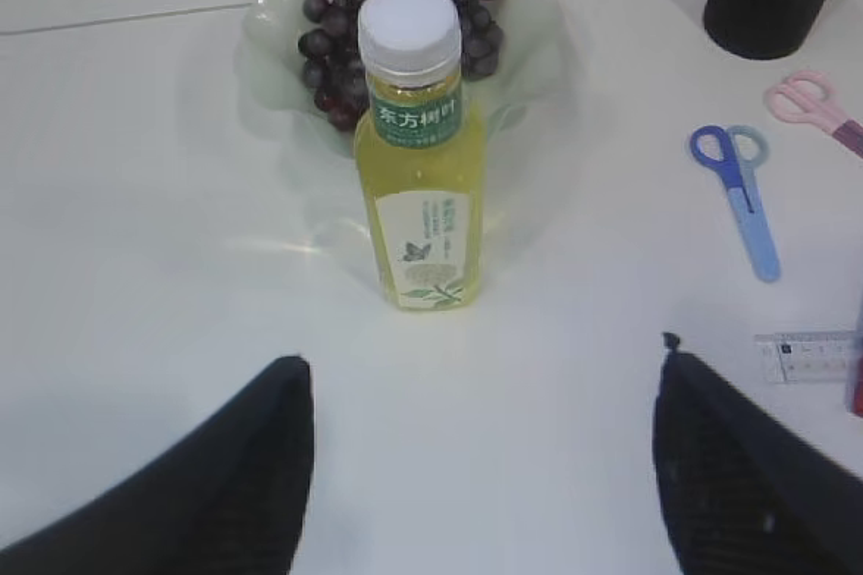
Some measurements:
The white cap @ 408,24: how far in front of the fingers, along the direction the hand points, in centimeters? ~18.7 centimeters
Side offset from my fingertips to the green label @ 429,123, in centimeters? left: 2.2 centimeters
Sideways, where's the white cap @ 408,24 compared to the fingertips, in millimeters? left: 28 millimeters
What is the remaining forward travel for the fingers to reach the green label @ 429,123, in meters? ~0.200 meters
